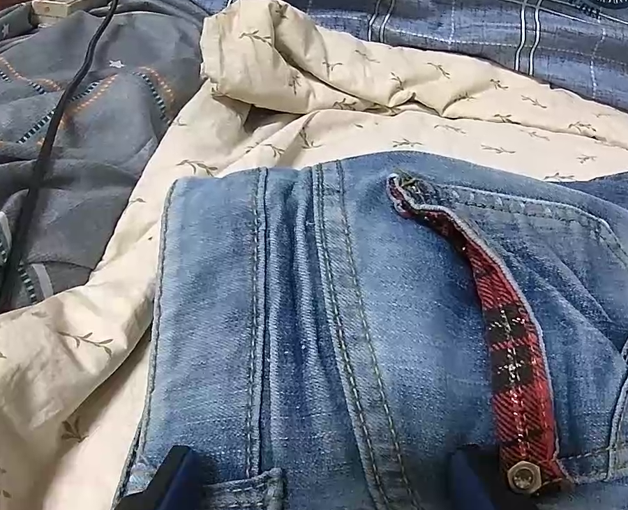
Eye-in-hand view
What is the distance between the camera and point [7, 127]? Tell me briefly.
The estimated depth of point [7, 127] from the camera is 21 cm.

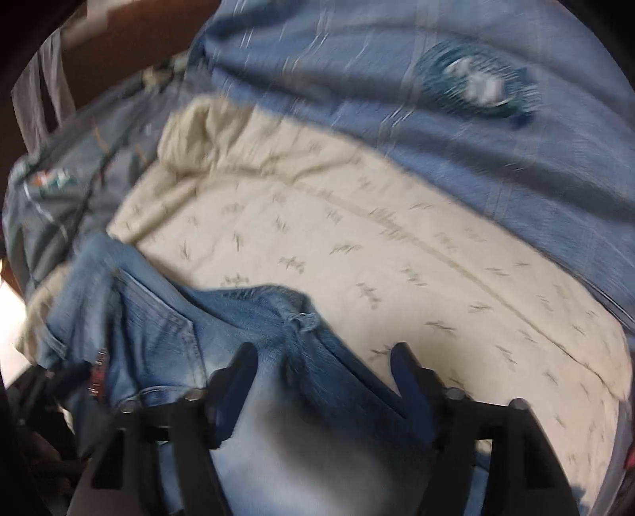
What is the distance between the camera and point [380, 436]? Tell me briefly.
The estimated depth of point [380, 436] from the camera is 13 cm.

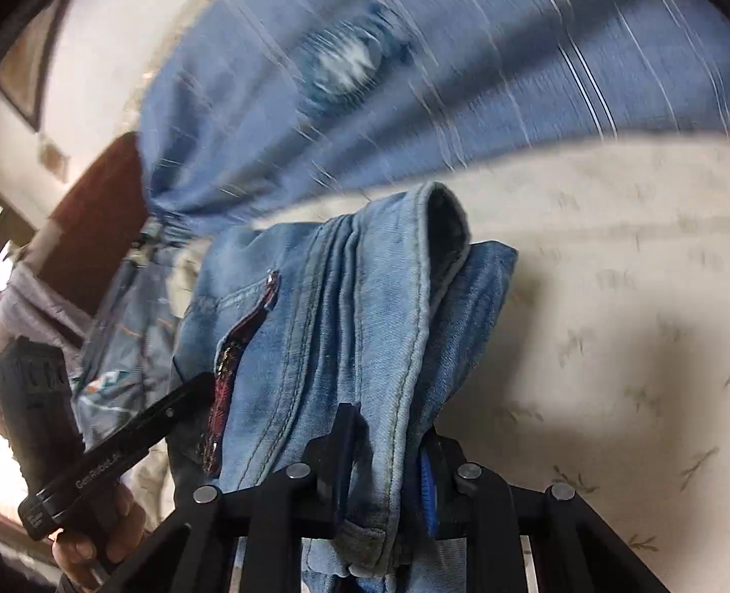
What is the distance between the camera and point [147, 232]? Tell me briefly.
The estimated depth of point [147, 232] from the camera is 56 cm.

